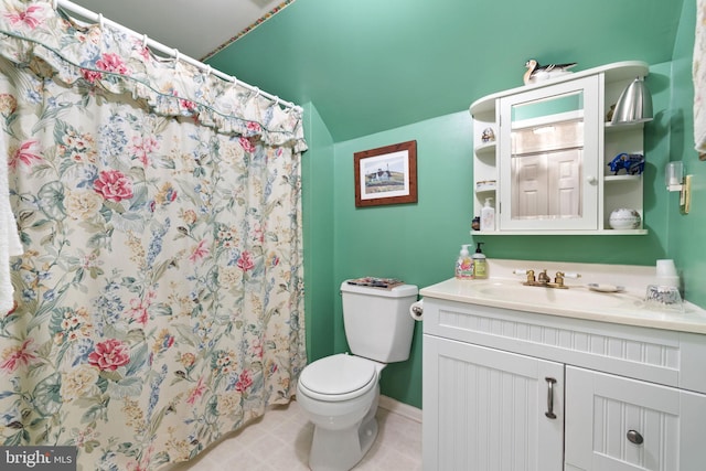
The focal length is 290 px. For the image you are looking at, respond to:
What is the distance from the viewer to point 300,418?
176 centimetres

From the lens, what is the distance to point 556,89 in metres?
1.25

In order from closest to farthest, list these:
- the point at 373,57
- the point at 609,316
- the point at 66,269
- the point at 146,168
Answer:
1. the point at 609,316
2. the point at 66,269
3. the point at 146,168
4. the point at 373,57

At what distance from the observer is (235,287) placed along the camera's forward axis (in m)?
1.59

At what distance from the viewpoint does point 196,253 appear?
1.43m

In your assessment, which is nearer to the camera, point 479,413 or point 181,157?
point 479,413

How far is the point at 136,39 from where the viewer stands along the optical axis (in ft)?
3.96

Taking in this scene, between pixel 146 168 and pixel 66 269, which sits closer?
pixel 66 269

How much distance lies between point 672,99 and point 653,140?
0.49ft

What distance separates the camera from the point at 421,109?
1.67 meters

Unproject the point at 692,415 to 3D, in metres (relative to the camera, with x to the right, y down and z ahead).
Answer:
(0.90, 0.48, 0.78)

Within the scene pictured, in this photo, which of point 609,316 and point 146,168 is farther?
point 146,168

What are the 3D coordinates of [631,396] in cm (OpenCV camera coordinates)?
(80, 46, 84)

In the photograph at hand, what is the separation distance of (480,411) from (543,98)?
1.31 meters

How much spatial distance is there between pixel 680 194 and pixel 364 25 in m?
1.45

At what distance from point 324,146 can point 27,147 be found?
1416 millimetres

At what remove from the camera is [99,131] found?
3.74ft

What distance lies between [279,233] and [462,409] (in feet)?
4.31

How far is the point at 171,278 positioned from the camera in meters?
1.34

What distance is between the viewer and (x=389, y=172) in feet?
6.04

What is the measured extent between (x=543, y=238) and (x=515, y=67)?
80 cm

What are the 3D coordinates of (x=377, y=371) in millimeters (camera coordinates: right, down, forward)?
(128, 699, 1513)

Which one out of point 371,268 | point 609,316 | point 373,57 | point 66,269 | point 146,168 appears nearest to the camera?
point 609,316
